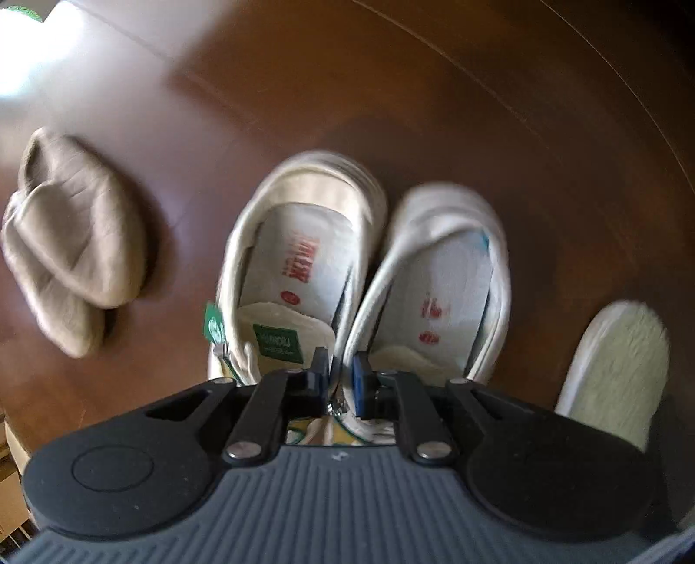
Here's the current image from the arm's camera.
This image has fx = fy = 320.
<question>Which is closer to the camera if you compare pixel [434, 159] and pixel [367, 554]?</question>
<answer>pixel [367, 554]</answer>
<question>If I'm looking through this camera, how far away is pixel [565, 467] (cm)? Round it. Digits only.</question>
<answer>5</answer>
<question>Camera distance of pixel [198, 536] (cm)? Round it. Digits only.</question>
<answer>4</answer>
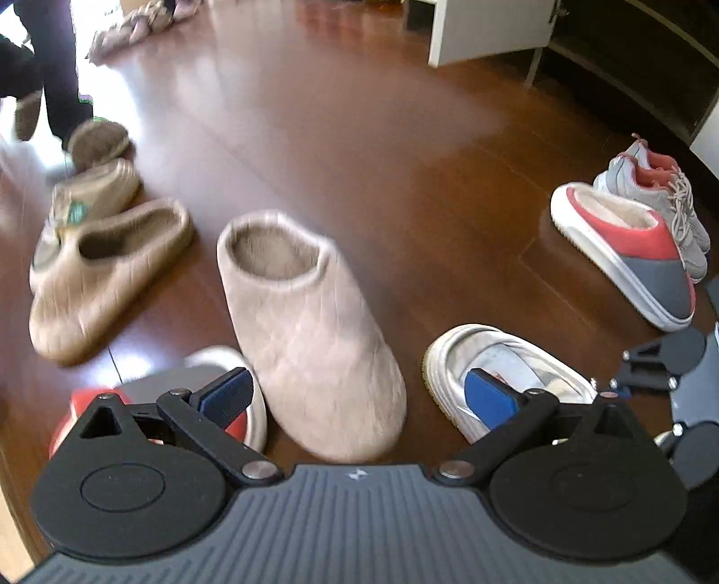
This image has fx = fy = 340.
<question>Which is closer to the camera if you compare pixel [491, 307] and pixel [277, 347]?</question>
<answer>pixel [277, 347]</answer>
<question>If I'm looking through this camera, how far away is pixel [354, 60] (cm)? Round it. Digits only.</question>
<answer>57</answer>
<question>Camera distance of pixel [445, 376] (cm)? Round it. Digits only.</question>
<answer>26</answer>
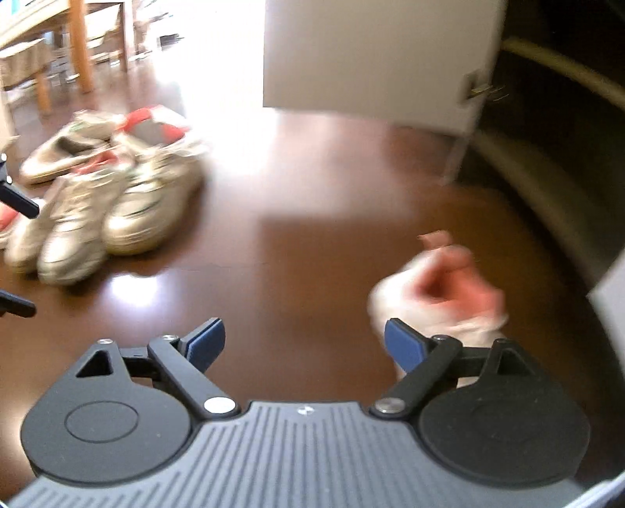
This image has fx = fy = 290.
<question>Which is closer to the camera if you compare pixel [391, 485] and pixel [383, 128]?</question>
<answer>pixel [391, 485]</answer>
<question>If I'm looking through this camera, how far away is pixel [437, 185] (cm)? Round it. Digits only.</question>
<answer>55</answer>
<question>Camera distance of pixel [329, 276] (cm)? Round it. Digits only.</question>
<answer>36</answer>
